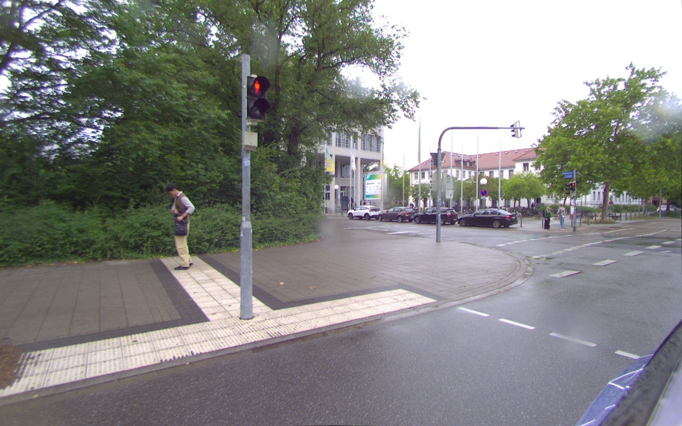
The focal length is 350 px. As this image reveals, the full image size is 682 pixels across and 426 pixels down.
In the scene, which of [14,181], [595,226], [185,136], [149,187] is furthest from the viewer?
[595,226]

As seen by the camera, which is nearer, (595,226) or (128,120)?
(128,120)

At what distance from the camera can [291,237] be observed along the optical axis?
1262 centimetres

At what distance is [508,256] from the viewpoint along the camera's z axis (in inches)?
445

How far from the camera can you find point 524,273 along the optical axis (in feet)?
27.8

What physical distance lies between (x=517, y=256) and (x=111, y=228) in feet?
37.5

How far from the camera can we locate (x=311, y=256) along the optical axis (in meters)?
9.92

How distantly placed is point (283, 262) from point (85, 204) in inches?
228

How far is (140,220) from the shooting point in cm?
906

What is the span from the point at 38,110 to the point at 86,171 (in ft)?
14.4

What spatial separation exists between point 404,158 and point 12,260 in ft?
178

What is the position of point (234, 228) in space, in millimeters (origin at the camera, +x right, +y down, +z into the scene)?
(-3085, 565, 10635)

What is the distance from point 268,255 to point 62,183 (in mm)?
5729

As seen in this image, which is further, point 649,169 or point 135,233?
point 649,169

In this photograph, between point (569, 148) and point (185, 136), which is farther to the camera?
point (569, 148)

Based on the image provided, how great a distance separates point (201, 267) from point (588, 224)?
95.1ft

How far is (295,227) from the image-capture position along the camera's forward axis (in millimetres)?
12834

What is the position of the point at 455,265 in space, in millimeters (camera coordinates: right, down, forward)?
(3086, 1410, 9144)

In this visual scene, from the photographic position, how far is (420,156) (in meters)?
35.1

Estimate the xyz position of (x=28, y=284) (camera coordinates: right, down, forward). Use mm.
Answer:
(-5350, 1275, 6137)

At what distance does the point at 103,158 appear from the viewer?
975 cm

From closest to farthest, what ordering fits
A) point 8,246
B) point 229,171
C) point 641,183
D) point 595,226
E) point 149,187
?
point 8,246, point 149,187, point 229,171, point 595,226, point 641,183

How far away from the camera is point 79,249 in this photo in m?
8.40
